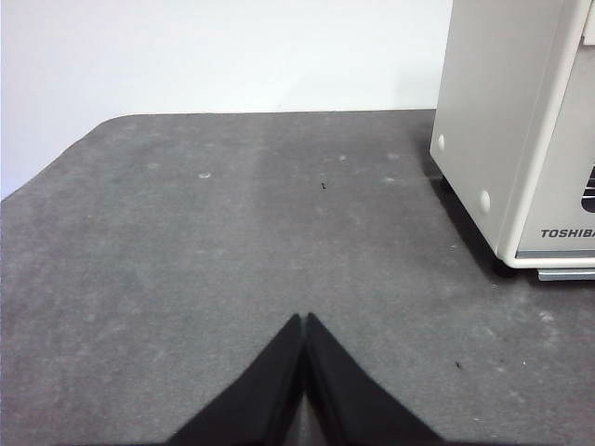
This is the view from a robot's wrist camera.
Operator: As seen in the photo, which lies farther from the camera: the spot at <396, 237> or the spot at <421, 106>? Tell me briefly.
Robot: The spot at <421, 106> is the more distant one.
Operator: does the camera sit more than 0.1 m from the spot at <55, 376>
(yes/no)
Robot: Yes
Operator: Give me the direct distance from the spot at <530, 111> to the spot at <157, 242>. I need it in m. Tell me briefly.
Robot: Around 0.312 m.
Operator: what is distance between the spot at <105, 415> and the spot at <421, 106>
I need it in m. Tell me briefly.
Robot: Approximately 0.652 m.
